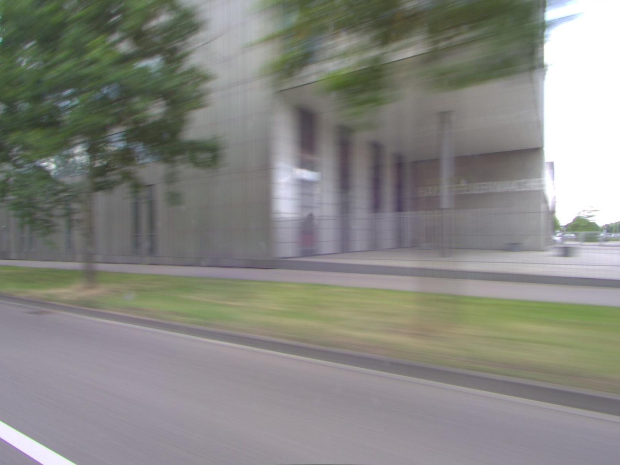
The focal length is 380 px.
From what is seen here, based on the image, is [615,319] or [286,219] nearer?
[615,319]

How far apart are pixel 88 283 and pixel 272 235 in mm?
7097

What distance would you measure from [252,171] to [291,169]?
5.54 feet

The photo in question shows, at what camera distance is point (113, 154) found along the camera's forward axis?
43.2 feet

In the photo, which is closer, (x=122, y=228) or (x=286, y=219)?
(x=286, y=219)

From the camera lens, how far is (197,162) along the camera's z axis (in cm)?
1374

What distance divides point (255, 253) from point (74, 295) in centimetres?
786

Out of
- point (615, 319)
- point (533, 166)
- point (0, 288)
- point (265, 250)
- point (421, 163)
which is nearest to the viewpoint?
point (615, 319)

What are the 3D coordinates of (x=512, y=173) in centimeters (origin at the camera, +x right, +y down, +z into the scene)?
(1459, -408, 2710)

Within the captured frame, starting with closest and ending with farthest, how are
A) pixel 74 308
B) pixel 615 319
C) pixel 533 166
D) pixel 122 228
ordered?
pixel 615 319
pixel 74 308
pixel 122 228
pixel 533 166

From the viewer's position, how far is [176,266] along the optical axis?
18.3m

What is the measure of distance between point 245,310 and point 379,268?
6.62 meters

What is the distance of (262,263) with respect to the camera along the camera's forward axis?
1638cm

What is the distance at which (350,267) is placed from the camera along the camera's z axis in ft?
45.9

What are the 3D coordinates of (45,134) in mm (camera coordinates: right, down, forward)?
(-6626, -2358, 9795)

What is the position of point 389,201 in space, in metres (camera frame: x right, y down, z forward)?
(5.60, -2.09, 26.59)

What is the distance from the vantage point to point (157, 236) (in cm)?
2034

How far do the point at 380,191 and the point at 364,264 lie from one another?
12557mm

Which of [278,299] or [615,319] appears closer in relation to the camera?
[615,319]

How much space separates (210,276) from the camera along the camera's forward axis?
1393 centimetres

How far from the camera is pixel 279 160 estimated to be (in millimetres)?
16282

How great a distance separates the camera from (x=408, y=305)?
8064 mm

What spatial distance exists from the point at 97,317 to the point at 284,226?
925 cm
